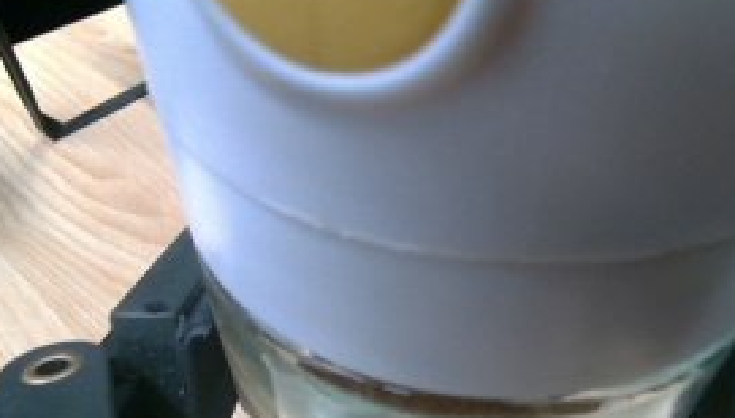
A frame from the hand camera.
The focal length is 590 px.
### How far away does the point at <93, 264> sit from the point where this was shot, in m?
0.330 meters.

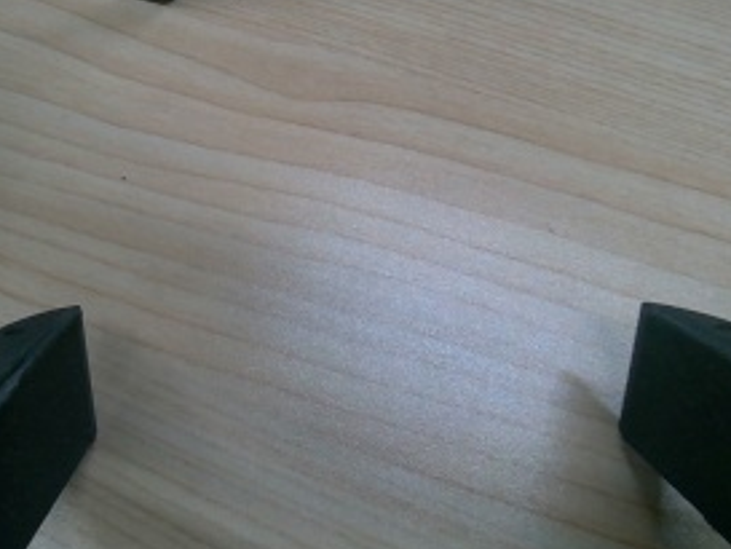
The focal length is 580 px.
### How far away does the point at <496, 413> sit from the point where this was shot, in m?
0.090 meters.

